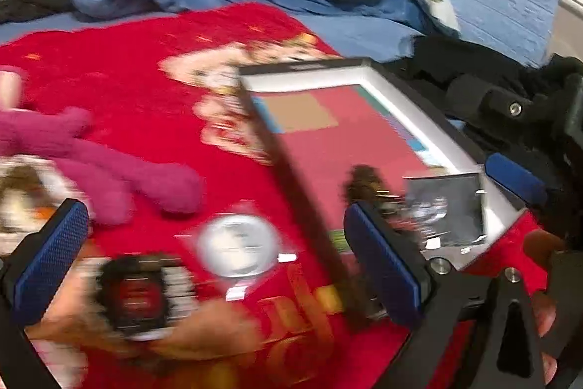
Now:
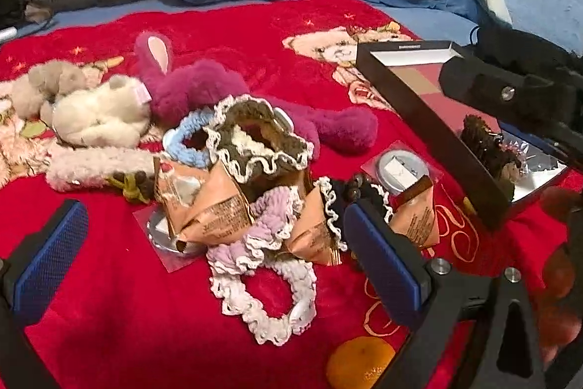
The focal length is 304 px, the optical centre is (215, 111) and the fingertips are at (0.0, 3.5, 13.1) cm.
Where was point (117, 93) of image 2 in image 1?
out of view
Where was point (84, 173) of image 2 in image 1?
out of view
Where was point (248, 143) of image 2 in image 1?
[14, 212]
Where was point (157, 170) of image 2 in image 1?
out of view
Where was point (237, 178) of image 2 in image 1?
out of view
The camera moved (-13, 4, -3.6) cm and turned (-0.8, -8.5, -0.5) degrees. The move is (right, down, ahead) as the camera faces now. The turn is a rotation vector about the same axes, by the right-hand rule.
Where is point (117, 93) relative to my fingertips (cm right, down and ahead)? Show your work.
Same point in image 1: out of view, so can't triangulate
Estimated depth ≈ 29.0 cm
Right of the camera ≈ -9.7 cm
Down from the camera ≈ -1.7 cm
Offset = (right, down, depth) - fingertips = (-9.7, -1.7, 29.0) - (0.0, 3.5, 13.1) = (-9.7, -5.2, 15.9) cm
Is that point where the fingertips would close? no
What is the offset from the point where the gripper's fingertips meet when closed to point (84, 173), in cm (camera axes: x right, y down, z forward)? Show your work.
Same point in image 1: out of view, so can't triangulate
Estimated depth ≈ 22.4 cm
Right of the camera ≈ -10.5 cm
Down from the camera ≈ 5.0 cm
Offset = (right, down, depth) - fingertips = (-10.5, 5.0, 22.4) - (0.0, 3.5, 13.1) = (-10.5, 1.5, 9.3) cm
Is that point where the fingertips would close? no
